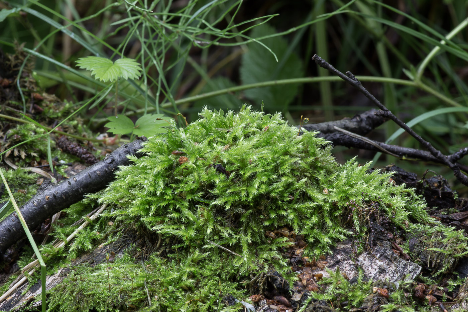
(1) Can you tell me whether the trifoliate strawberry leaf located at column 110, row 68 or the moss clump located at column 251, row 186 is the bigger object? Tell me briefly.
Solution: The moss clump, at its longest.
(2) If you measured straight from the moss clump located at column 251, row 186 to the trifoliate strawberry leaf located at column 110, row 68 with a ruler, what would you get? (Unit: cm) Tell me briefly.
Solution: About 13.5 cm.
